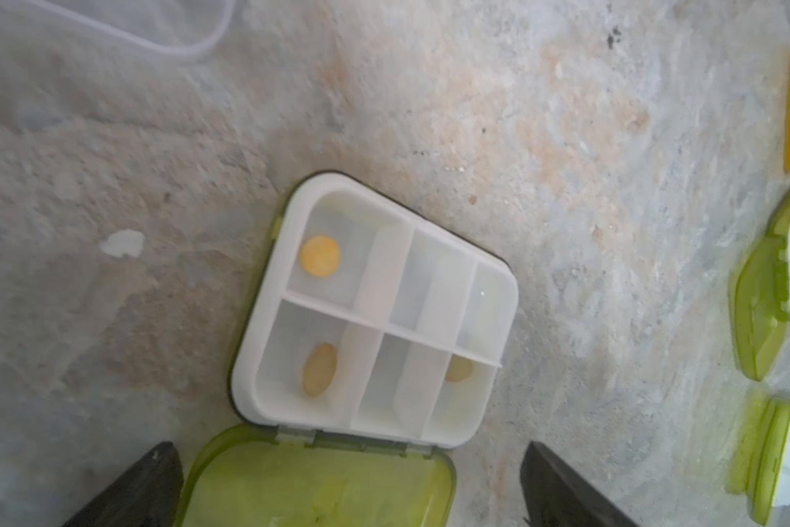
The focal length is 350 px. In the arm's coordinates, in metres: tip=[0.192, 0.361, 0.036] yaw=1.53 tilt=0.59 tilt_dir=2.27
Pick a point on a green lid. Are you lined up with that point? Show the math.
Green lid: at (315, 495)
Going straight down, the gripper lands at: (321, 424)
Gap right in the image ≈ -0.001 m
Gap up in the image ≈ -0.026 m
Image right, in the arm's axes = (cos(yaw), sin(yaw)) = (cos(1.53), sin(1.53)) = (0.041, 0.999)
Image up, in the arm's axes = (-sin(yaw), cos(yaw)) = (-0.999, 0.041)
Move = gap right × image right + gap up × image up = -0.001 × (0.041, 0.999) + (-0.026) × (-0.999, 0.041) = (0.026, -0.002) m
New position = tip + move = (0.192, 0.361) + (0.026, -0.002) = (0.218, 0.359) m
Length of the move = √(0.026² + (-0.002)²) = 0.026 m
Lined up (within 0.02 m)? 0.026 ≥ 0.02, so no
